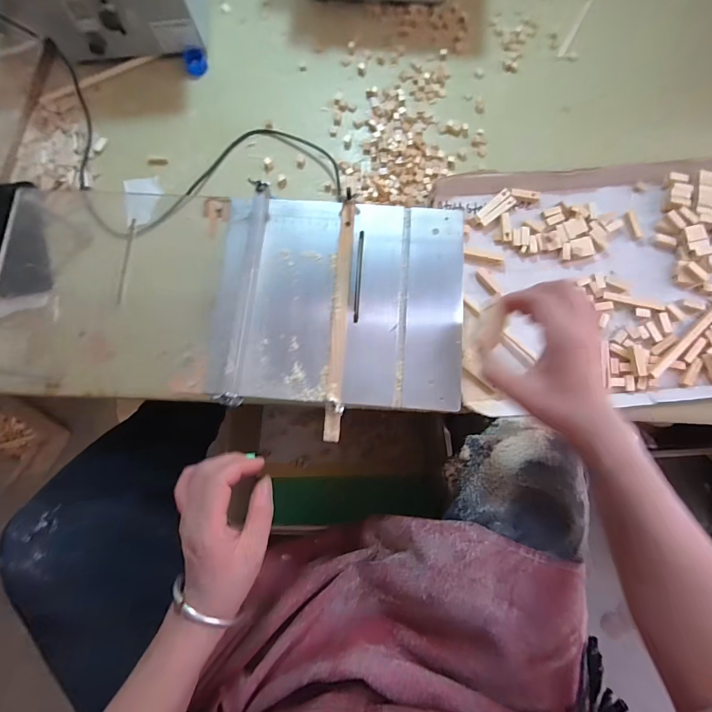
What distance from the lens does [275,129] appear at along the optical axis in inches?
20.46

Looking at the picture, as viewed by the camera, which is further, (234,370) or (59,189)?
(59,189)

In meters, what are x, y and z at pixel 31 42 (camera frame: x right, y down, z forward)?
(-0.508, -0.491, 0.550)

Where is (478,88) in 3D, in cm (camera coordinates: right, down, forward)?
(18.4, -40.1, 52.7)

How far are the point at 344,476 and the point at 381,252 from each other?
474mm

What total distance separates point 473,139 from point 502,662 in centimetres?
62.2

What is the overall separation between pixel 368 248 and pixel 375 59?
358 millimetres

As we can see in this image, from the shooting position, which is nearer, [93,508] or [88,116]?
[93,508]

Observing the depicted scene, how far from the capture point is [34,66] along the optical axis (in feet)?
1.765

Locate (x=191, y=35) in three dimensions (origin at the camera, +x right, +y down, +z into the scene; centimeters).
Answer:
(-23.6, -46.1, 50.5)

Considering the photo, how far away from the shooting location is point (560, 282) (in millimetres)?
297

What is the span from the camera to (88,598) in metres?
0.395

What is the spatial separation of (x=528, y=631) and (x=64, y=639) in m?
0.470

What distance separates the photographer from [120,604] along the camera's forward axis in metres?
0.420

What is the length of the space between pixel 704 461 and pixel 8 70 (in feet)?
5.694

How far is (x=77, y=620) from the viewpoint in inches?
15.10

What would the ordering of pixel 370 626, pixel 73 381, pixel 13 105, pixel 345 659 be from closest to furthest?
pixel 345 659
pixel 370 626
pixel 73 381
pixel 13 105

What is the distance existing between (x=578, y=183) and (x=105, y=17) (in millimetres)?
676

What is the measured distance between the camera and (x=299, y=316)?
378mm

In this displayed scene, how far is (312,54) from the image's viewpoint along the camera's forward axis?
1.767ft

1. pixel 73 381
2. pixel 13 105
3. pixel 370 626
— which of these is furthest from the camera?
pixel 13 105

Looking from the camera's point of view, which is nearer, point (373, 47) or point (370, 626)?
point (370, 626)

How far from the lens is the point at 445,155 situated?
1.654 feet
